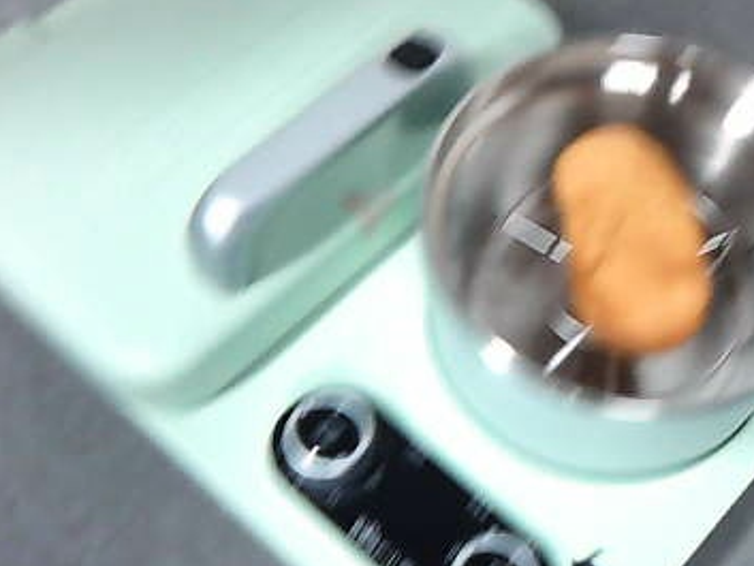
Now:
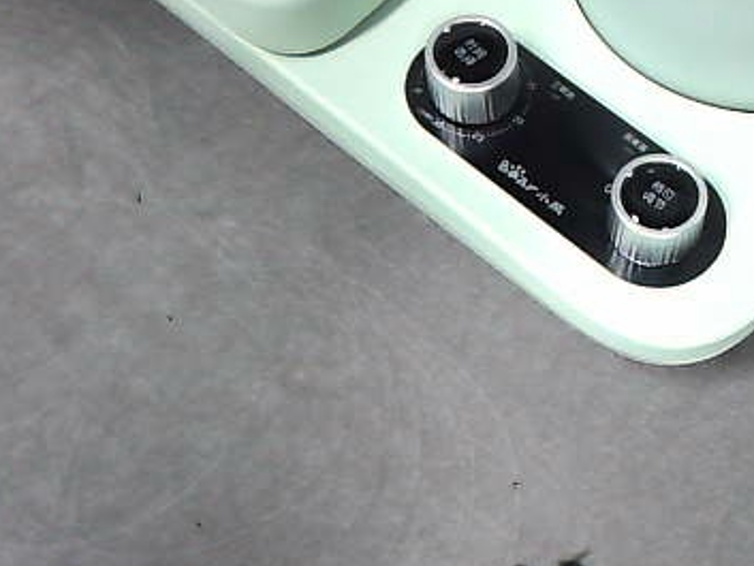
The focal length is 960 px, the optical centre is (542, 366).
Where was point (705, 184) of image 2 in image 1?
[540, 562]
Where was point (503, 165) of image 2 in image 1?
[358, 521]
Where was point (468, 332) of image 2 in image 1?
out of view
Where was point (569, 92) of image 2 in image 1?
[419, 460]
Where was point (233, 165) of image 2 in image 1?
[108, 476]
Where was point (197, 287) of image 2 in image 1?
out of view
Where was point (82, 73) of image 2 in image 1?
out of view
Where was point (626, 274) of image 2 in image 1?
out of view
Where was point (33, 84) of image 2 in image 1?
out of view
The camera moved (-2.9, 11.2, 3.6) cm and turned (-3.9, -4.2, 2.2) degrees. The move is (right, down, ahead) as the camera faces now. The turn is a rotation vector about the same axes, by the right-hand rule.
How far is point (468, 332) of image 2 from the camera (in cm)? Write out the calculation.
Same point in image 1: out of view, so can't triangulate
Depth ~ 38.6 cm
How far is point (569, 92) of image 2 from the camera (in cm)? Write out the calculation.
Same point in image 1: (419, 460)
Lens distortion: small
With the camera's turn undone = (419, 460) rotated by (3.9, 4.2, -2.2) degrees = (493, 397)
Parallax in y = 397 - 92 = 305 px
Pixels from centre = 397 - 366 = 31 px
Depth = (focal length * move down - pixels from centre * move ahead) / parallax = (960 * 11.2 - 31 * 3.6) / 305 = (10752 - 111.6) / 305 = 10640.4 / 305 = 34.9 cm
